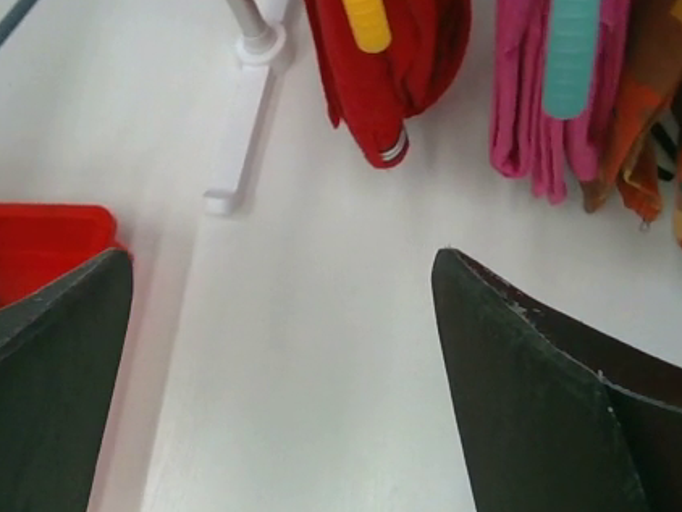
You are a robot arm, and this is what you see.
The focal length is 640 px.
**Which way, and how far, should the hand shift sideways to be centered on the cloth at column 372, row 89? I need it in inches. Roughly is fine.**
Right: 2 in

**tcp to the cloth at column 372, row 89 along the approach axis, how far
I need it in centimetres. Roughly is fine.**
Approx. 23 cm

